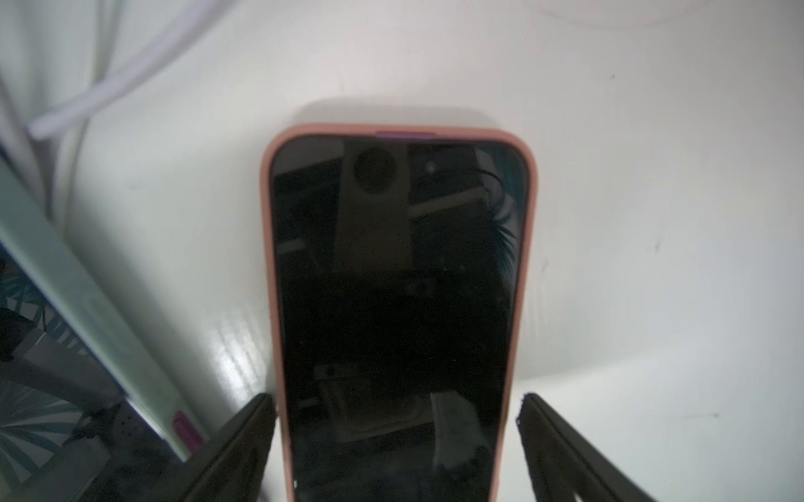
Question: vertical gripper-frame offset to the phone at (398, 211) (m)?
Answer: up by 0.061 m

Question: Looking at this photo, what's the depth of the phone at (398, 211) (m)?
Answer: 0.078 m

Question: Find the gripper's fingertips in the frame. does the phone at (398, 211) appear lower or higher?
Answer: higher

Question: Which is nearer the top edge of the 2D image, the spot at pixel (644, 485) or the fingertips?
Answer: the fingertips

